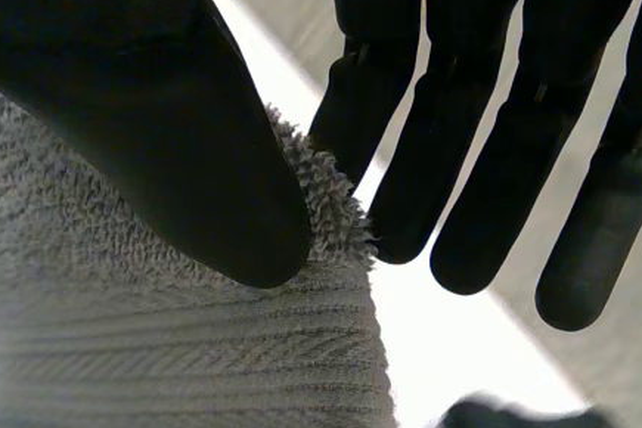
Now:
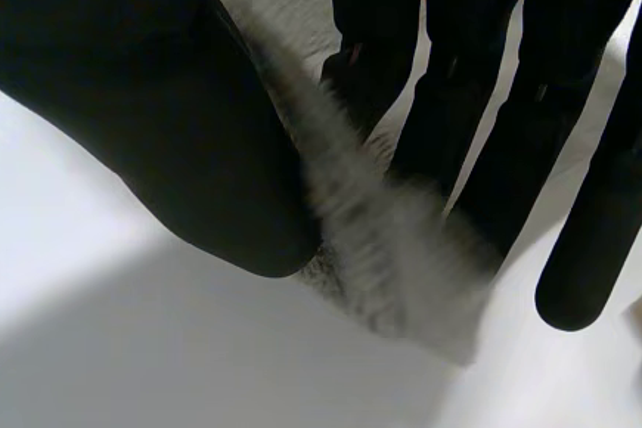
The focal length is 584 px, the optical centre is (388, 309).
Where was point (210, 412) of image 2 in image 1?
out of view
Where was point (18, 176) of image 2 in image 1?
out of view
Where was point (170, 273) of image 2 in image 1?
out of view
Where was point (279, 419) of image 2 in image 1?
out of view
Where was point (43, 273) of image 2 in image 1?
out of view
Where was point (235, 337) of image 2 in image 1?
out of view
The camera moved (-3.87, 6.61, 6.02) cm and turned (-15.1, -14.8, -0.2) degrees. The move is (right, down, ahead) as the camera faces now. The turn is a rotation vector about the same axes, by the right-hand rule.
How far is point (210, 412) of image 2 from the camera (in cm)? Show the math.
In image 1: out of view, so can't triangulate
Estimated depth ≈ 17.7 cm
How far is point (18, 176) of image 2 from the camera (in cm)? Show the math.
In image 1: out of view, so can't triangulate
Estimated depth ≈ 16.9 cm
